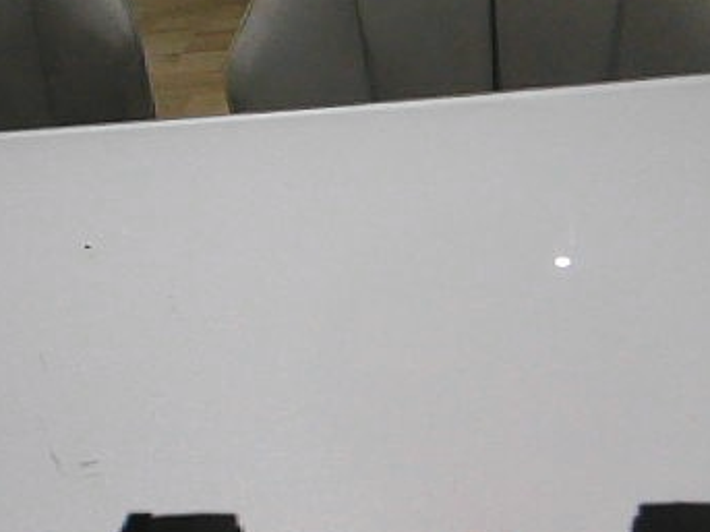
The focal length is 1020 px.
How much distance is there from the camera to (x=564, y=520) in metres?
0.496

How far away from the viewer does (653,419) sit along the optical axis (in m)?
0.541

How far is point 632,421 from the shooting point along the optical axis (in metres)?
0.542

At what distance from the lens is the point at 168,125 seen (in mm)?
877

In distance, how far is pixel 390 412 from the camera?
574 millimetres

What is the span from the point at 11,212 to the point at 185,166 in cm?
13.4

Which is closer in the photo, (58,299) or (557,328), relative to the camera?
(557,328)

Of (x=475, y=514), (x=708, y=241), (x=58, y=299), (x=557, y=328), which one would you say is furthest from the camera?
(x=58, y=299)

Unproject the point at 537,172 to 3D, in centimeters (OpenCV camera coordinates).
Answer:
(13.4, -6.9, 74.8)

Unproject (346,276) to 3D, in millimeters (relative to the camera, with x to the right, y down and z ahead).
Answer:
(-5, 7, 681)

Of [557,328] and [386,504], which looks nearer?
[386,504]

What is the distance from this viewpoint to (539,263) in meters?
0.663

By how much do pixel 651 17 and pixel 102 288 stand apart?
540 millimetres

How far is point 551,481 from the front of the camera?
1.698 ft

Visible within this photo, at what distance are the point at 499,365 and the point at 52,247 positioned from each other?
0.351 metres

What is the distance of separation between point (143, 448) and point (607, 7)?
615mm

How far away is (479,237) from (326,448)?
0.208m

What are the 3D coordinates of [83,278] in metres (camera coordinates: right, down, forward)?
(-0.187, 0.009, 0.719)

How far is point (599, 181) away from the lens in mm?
730

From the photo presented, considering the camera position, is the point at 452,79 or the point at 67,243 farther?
the point at 452,79

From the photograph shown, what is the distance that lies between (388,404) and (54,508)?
0.615 feet

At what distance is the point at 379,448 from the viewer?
1.815 ft

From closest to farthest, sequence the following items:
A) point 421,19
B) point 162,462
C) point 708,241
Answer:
point 162,462 < point 708,241 < point 421,19
